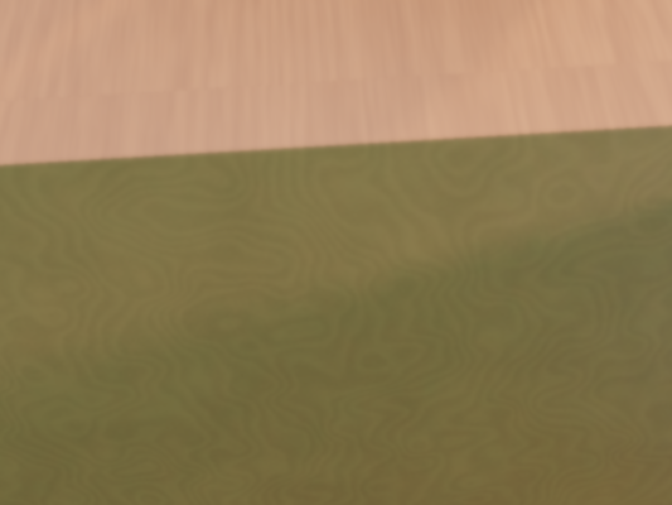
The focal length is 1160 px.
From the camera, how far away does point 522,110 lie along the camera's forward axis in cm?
22.7

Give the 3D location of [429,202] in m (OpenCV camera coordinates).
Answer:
(0.019, -0.010, 0.236)

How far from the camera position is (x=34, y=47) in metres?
0.244

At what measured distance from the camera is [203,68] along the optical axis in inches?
9.38

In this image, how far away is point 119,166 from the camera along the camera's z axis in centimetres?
22.4

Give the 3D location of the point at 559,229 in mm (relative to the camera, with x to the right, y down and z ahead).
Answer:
(47, -5, 245)

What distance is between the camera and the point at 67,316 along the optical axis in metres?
0.259

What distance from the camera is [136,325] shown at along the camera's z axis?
0.863 ft

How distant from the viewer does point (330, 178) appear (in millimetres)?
230

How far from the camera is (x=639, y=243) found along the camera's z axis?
250 millimetres

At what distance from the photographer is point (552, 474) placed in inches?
12.84
